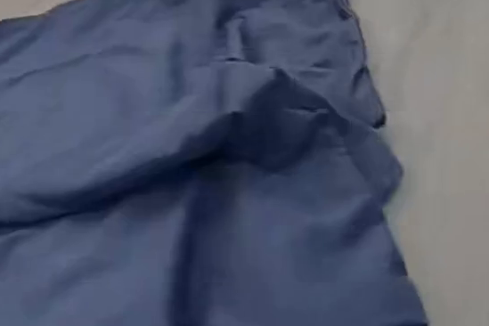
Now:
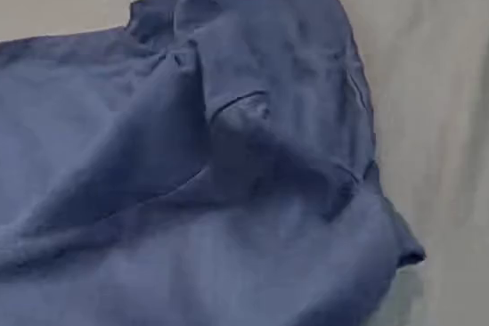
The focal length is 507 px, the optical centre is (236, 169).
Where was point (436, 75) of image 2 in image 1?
[460, 69]
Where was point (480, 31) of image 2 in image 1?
out of view
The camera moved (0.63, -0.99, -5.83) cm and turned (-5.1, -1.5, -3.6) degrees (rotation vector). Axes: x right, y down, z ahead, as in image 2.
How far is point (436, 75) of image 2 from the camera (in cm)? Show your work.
In image 1: (460, 69)
Lens distortion: too large to triangulate
Depth ≈ 32.0 cm
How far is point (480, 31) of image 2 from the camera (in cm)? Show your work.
In image 1: out of view, so can't triangulate
Depth ≈ 33.7 cm
